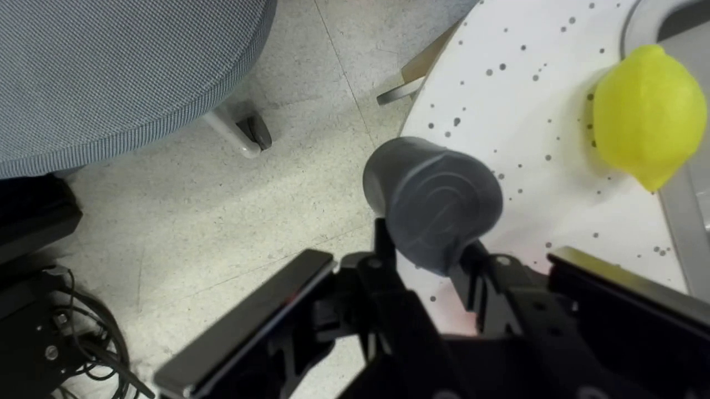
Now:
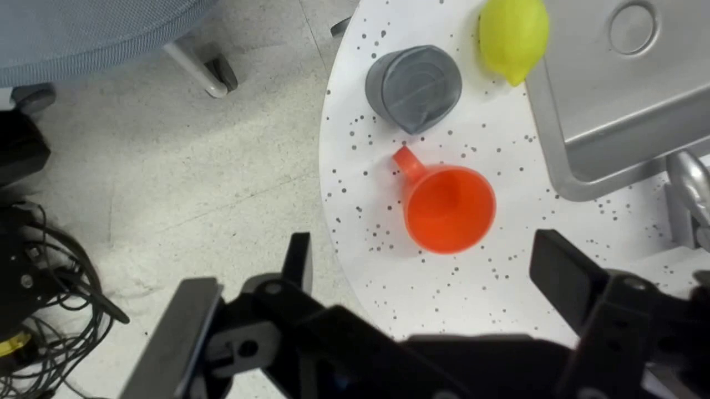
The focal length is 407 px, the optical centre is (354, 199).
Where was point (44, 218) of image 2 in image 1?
[72, 281]
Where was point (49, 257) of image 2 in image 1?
[76, 323]
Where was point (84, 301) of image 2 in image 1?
[111, 370]
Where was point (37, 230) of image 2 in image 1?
[65, 295]
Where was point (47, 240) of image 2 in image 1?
[75, 304]
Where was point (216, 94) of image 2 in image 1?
[249, 155]
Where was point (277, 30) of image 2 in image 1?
[313, 85]
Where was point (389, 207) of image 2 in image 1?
hidden
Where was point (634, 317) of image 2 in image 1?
on the gripper
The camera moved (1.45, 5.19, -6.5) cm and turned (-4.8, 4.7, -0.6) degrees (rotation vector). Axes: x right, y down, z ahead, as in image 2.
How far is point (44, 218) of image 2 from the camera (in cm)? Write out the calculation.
In image 1: (72, 281)
Lens distortion: small
Without the rotation = (72, 281) rotated by (4.8, -4.7, 0.6) degrees = (23, 247)
Parallax in y = 247 - 218 = 29 px
Pixels from centre = 247 - 199 = 48 px
Depth = (focal length * move down - pixels from centre * move ahead) / parallax = (407 * 5.19 - 48 * (-6.5)) / 29 = (2112.33 - (-312)) / 29 = 2424.33 / 29 = 83.6 cm
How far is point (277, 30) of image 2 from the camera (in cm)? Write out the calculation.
In image 1: (313, 85)
Lens distortion: small
Without the rotation = (313, 85) rotated by (4.8, -4.7, 0.6) degrees = (279, 45)
Parallax in y = 45 - 30 = 15 px
Pixels from centre = 45 - 199 = -154 px
Depth = (focal length * move down - pixels from centre * move ahead) / parallax = (407 * 5.19 - (-154) * (-6.5)) / 15 = (2112.33 - 1001) / 15 = 1111.33 / 15 = 74.1 cm
